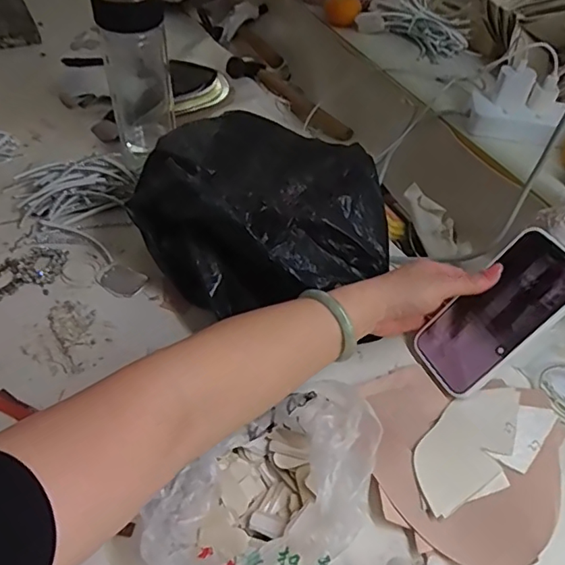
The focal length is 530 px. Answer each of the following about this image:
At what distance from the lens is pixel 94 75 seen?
0.875 metres

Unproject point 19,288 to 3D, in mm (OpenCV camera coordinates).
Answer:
(-282, 7, 577)

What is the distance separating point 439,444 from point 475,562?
0.315 ft

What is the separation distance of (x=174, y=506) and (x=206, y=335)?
0.129 metres

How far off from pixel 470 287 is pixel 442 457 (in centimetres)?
15.4

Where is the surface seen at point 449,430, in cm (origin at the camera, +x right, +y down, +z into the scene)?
(15.1, 13.4, 47.9)

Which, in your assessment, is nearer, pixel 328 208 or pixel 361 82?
pixel 328 208

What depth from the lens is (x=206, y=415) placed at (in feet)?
1.131

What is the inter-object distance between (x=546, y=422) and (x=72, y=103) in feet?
2.613

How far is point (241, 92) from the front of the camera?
0.919 m

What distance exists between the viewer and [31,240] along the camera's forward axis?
2.075ft

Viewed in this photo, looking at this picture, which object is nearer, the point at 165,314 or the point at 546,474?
the point at 546,474

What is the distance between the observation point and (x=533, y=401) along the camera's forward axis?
0.498 m

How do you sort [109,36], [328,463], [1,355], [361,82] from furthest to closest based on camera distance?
1. [361,82]
2. [109,36]
3. [1,355]
4. [328,463]

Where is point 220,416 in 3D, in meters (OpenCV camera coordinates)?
(-0.042, 0.090, 0.357)

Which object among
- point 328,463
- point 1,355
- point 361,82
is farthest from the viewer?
point 361,82

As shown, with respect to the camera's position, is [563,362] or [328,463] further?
[563,362]

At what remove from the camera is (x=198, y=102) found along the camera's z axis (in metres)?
0.842

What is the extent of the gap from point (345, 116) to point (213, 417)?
651mm

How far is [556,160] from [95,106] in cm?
68.0

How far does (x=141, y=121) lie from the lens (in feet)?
2.496

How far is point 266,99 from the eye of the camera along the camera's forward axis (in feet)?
3.008

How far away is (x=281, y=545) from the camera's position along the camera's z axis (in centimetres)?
37.3
